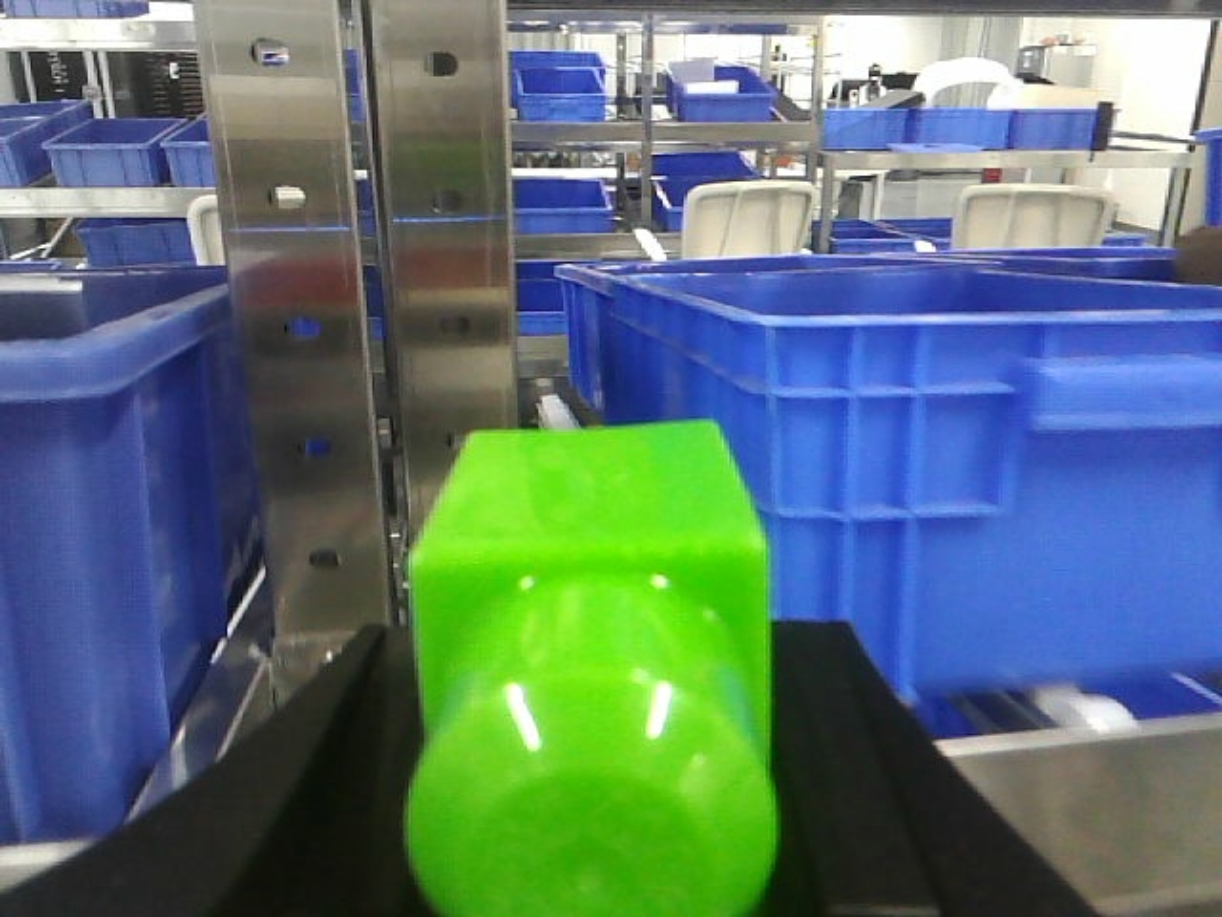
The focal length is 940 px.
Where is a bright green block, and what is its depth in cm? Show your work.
Position in the image: (592, 629)
Endpoints: (417, 668), (770, 668)
Apparent span = 770 - 417 = 353 px
Actual span ≈ 3.4 cm
Distance = focal length × actual span / apparent span = 940 × 3.4 / 353 = 9.1 cm
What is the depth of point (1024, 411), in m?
0.359
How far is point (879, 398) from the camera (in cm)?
36.1
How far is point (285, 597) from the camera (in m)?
0.408
